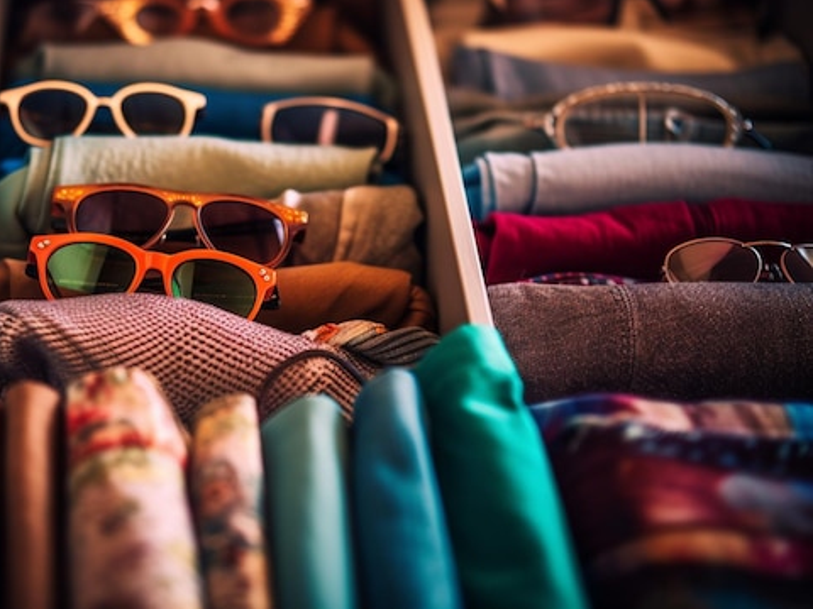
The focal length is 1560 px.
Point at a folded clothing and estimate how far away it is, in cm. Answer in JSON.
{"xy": [293, 286], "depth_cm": 89.4}
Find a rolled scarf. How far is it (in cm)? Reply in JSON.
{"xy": [161, 351], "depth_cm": 82.0}
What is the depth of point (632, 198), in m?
0.943
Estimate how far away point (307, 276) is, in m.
0.898
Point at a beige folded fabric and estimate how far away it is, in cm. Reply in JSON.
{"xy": [161, 170], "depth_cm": 94.5}
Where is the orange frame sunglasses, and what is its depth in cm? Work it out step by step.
Location: (160, 213)
Opposite edges: (51, 203), (302, 234)
Size in pixels = √((302 − 51)² + (234 − 203)²) = 253 px
Actual size ≈ 14.7 cm
Depth = focal length × actual size / size in pixels = 1560 × 14.7 / 253 = 90.6 cm
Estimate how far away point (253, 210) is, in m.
0.913
